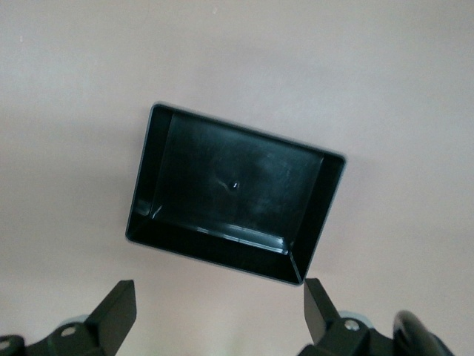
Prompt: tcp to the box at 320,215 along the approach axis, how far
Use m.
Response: Something like 0.335 metres.

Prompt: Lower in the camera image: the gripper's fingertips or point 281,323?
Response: Point 281,323 is lower in the camera image.

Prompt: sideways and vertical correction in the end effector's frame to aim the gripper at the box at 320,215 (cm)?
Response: It's 15.7 centimetres to the right and 4.3 centimetres down in the gripper's frame.

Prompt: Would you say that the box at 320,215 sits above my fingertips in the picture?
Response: Yes.

